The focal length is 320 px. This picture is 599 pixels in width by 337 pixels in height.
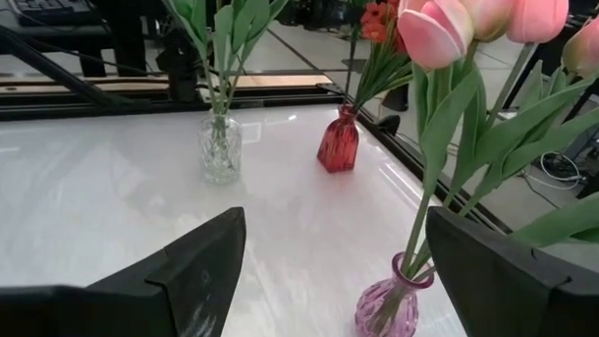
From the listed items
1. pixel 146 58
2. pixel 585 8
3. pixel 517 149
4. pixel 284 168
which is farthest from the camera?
pixel 585 8

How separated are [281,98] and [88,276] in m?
0.52

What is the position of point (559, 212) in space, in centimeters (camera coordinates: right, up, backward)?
(14.4, -2.5, -17.1)

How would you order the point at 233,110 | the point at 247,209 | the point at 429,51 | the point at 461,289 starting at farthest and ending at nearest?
the point at 233,110, the point at 247,209, the point at 429,51, the point at 461,289

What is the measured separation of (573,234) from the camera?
171 millimetres

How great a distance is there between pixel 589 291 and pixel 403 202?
19.22 inches

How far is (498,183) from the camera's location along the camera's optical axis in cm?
22.7

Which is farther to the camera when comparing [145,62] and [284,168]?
[145,62]

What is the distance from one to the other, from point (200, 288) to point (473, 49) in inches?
7.85

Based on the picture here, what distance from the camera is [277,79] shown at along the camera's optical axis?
33.18 inches

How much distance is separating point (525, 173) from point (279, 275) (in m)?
2.69

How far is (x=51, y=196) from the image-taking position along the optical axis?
42.6 cm

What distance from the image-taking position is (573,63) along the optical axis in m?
0.20

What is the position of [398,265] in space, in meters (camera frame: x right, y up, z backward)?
(0.087, -0.086, -0.277)

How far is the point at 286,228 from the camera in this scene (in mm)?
445

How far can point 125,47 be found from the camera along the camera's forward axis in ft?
2.72

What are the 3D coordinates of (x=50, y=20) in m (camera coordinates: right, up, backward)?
(-0.558, 0.332, -0.716)

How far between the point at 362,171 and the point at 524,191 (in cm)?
220.3

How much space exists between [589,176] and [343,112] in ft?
9.25

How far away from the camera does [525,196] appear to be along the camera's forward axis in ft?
7.04

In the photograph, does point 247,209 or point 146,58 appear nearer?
point 247,209

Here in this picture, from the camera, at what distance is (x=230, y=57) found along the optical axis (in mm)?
369

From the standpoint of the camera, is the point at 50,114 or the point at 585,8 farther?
the point at 585,8
